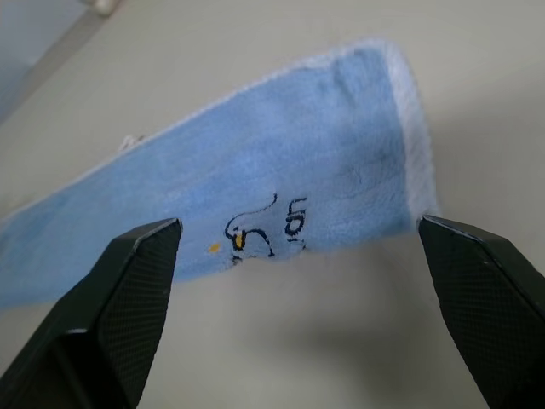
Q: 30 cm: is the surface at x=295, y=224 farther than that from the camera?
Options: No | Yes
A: No
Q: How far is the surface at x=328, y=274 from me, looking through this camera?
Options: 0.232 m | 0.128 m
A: 0.128 m
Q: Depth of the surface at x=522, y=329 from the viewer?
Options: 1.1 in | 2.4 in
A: 2.4 in
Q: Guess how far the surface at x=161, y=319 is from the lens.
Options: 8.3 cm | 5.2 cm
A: 8.3 cm
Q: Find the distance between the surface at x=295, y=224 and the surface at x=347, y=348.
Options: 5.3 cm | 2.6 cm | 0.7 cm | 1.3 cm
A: 5.3 cm
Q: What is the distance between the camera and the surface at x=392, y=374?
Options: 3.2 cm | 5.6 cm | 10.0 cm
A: 10.0 cm
